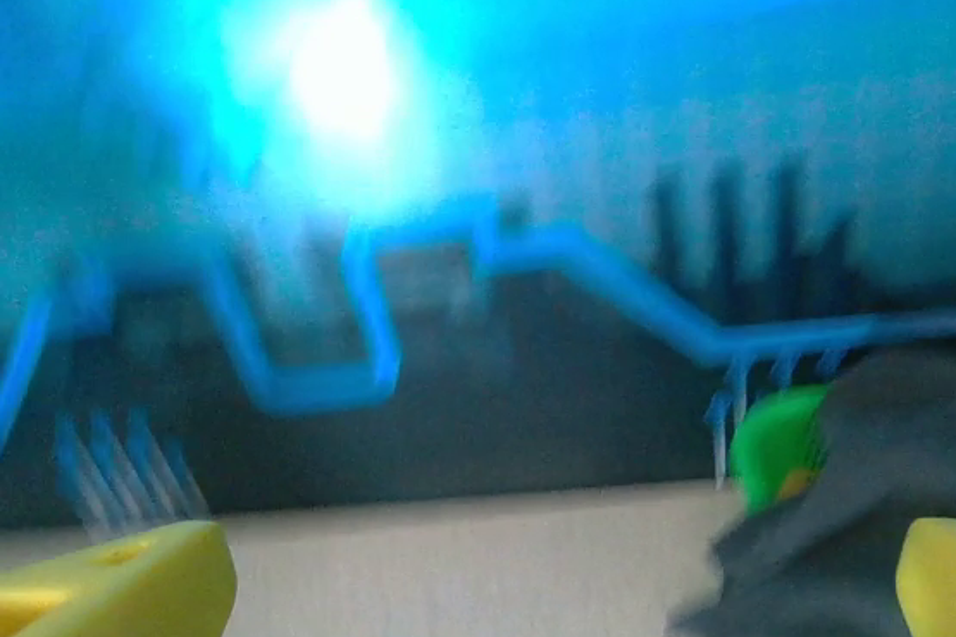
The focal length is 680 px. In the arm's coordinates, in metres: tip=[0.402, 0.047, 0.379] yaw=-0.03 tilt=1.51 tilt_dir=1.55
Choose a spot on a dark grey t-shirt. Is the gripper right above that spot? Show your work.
Dark grey t-shirt: at (941, 443)
Where the gripper would land: below the image
Error right in the image ≈ 0.186 m
Error up in the image ≈ 0.219 m
Image right, in the arm's axes = (cos(yaw), sin(yaw)) = (cos(-0.03), sin(-0.03)) = (1.000, -0.030)
Image up, in the arm's axes = (-sin(yaw), cos(yaw)) = (0.030, 1.000)
Move = error right × image right + error up × image up = 0.186 × (1.000, -0.030) + 0.219 × (0.030, 1.000) = (0.193, 0.213) m
Goal = tip + move = (0.402, 0.047) + (0.193, 0.213) = (0.595, 0.260) m
Distance to move = √(0.193² + 0.213²) = 0.287 m
Lined up (within 0.02 m)? 0.287 ≥ 0.02, so no
